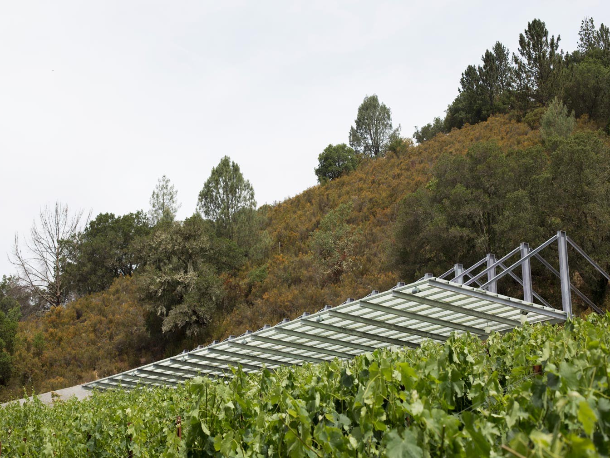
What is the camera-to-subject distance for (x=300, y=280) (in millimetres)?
31578

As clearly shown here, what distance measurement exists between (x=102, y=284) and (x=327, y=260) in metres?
19.4

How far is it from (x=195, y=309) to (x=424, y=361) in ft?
87.9

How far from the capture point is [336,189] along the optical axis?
144ft

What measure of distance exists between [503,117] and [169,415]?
42.4 metres

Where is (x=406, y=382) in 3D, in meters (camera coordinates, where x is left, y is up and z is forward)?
(-0.48, -0.73, 2.69)

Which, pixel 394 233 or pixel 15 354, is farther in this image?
pixel 15 354

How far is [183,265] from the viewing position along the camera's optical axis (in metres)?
31.5

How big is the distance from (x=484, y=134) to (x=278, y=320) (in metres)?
21.5

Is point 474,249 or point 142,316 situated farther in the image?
point 142,316

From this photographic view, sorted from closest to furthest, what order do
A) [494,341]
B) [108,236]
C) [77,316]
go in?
[494,341] < [77,316] < [108,236]

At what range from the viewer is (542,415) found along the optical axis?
2.16 m

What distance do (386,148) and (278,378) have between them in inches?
2043

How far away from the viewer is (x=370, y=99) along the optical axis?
57548mm

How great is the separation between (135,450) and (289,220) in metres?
35.5

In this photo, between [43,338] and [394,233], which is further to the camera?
[43,338]

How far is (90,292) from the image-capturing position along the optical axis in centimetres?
4205

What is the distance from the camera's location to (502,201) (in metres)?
22.8

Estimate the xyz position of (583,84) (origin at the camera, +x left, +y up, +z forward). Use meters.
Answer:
(-17.92, 9.31, 36.51)

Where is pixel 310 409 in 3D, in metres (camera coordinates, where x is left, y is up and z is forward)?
(-0.03, -1.01, 3.18)

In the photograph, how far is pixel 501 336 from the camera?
567 centimetres

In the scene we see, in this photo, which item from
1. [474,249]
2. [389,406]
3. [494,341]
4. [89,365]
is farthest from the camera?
[89,365]

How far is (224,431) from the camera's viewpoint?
150 inches
